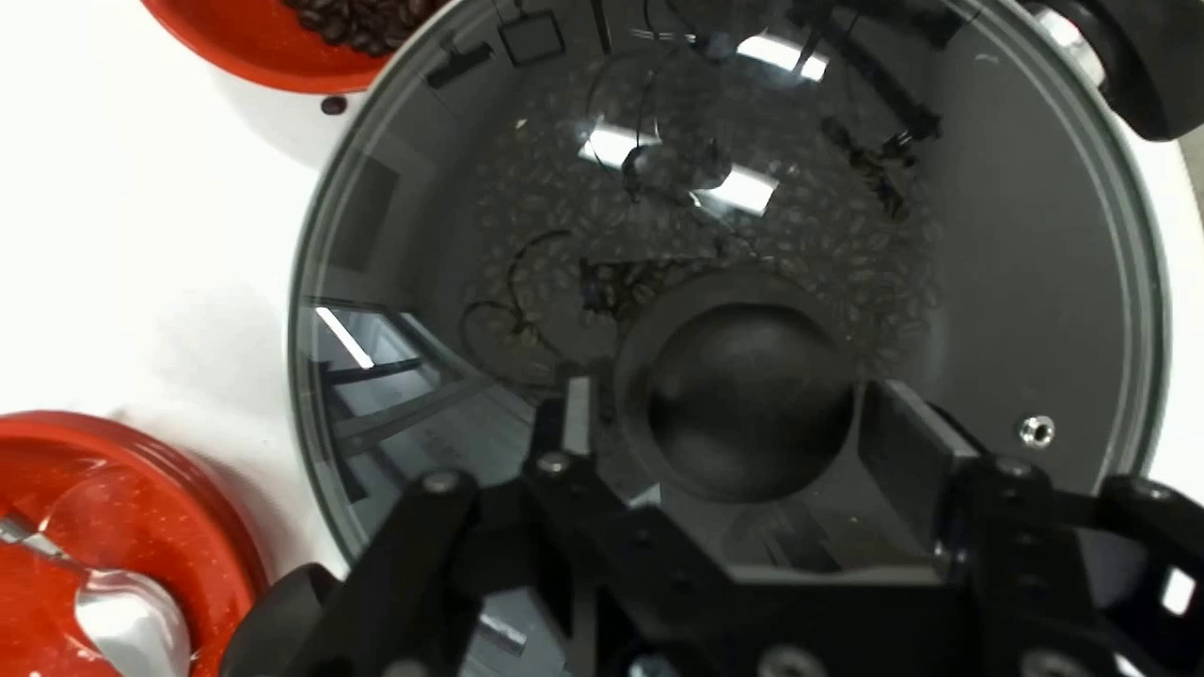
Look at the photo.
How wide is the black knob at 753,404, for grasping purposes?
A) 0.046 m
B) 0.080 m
A) 0.046 m
